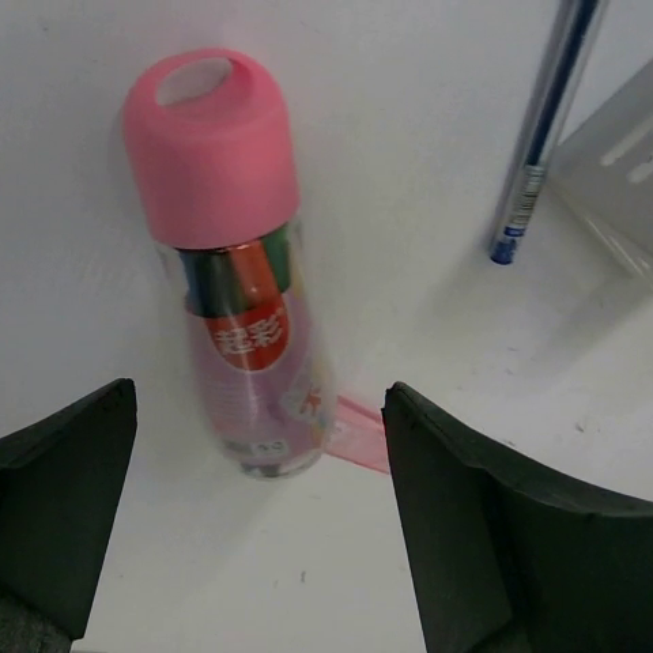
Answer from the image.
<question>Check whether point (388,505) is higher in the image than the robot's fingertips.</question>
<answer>no</answer>
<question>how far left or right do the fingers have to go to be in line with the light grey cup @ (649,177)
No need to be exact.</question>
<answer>11 cm right</answer>
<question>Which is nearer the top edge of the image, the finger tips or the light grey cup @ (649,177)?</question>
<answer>the light grey cup @ (649,177)</answer>
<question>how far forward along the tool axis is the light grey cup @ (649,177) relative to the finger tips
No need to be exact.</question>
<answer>4 cm</answer>
